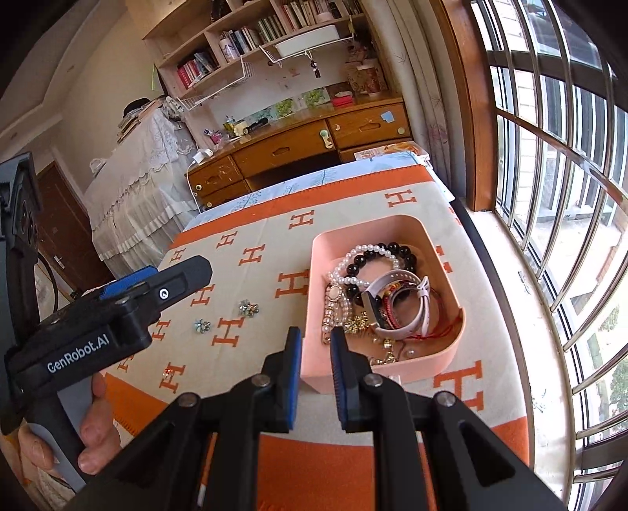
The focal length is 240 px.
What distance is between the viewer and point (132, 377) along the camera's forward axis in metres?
0.300

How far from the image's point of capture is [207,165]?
42.81 inches

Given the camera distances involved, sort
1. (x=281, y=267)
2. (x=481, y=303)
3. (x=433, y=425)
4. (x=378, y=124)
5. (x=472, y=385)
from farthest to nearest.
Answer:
(x=378, y=124) > (x=281, y=267) > (x=481, y=303) > (x=472, y=385) > (x=433, y=425)

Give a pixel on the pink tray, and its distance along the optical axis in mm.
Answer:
[419, 252], 254 mm

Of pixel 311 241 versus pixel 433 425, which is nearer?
pixel 433 425

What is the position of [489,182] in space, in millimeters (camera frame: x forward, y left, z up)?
(657, -633, 320)

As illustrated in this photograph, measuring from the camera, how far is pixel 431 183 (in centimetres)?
36.2

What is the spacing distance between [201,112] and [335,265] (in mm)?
1598

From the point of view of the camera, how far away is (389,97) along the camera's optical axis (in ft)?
2.525

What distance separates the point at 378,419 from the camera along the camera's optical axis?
61mm

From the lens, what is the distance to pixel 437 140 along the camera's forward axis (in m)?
0.807

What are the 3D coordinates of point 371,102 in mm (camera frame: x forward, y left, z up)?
(774, -229, 678)

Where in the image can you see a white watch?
[416, 293]

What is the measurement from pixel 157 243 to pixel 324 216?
5.004 ft

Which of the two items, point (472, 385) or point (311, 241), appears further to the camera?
point (311, 241)

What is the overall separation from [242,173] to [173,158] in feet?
1.721

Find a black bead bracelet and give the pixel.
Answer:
(397, 252)

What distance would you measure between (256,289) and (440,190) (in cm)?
33.5

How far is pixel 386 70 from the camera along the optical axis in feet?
2.712

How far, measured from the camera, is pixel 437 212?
12.13 inches
